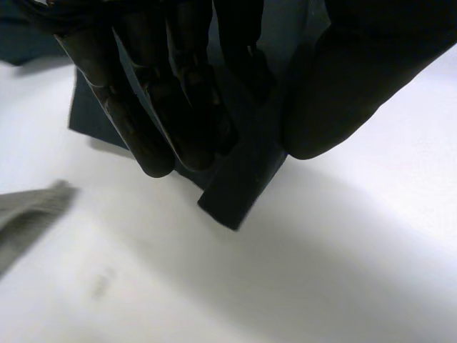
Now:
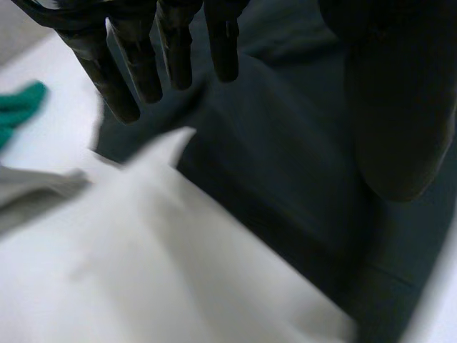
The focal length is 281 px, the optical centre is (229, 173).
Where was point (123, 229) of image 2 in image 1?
[131, 231]
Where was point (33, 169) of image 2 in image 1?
[9, 191]
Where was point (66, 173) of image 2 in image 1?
[47, 185]
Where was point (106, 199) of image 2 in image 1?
[100, 203]
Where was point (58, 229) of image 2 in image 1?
[62, 249]
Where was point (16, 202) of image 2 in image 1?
[4, 234]
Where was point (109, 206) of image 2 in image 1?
[107, 209]
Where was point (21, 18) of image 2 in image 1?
out of view
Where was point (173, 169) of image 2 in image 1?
hidden
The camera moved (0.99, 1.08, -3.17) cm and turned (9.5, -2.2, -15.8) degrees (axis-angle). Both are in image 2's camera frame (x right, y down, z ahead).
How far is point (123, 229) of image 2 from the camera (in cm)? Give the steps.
Same point in image 1: (131, 231)
Lens distortion: small
With the camera's turn undone = (131, 231) rotated by (-9.5, 2.2, 15.8) degrees = (120, 251)
Parallax in y = 251 - 229 = 22 px
Pixels from centre = 251 - 173 = 78 px
Depth = (focal length * move down - pixels from centre * move ahead) / parallax = (281 * 1.08 - 78 * (-3.17)) / 22 = (303.48 - (-247.26)) / 22 = 550.74 / 22 = 25.0 cm
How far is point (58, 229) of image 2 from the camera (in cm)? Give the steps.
Same point in image 1: (62, 249)
Lens distortion: small
With the camera's turn undone = (62, 249) rotated by (-9.5, 2.2, 15.8) degrees = (48, 249)
Parallax in y = 249 - 229 = 20 px
Pixels from centre = 249 - 173 = 76 px
Depth = (focal length * move down - pixels from centre * move ahead) / parallax = (281 * 1.08 - 76 * (-3.17)) / 20 = (303.48 - (-240.92)) / 20 = 544.4 / 20 = 27.2 cm
